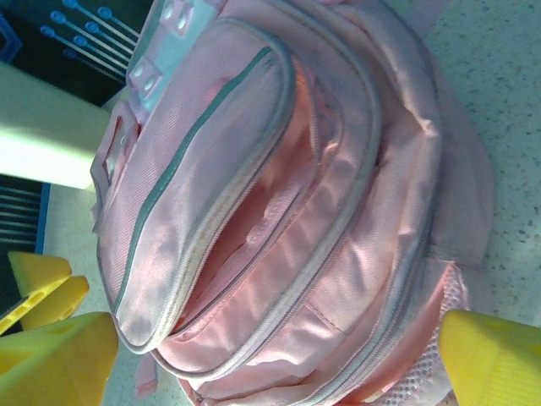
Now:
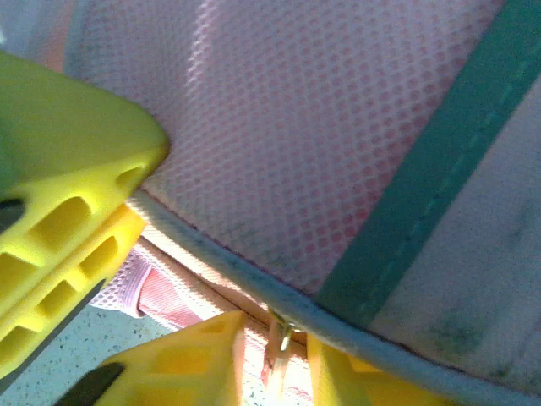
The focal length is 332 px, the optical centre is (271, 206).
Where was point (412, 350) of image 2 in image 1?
on the gripper
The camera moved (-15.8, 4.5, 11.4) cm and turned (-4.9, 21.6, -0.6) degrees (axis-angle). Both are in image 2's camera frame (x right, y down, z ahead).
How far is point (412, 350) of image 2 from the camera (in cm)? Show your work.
Same point in image 1: it moves with the camera, so can't triangulate
Estimated depth ~ 6.2 cm
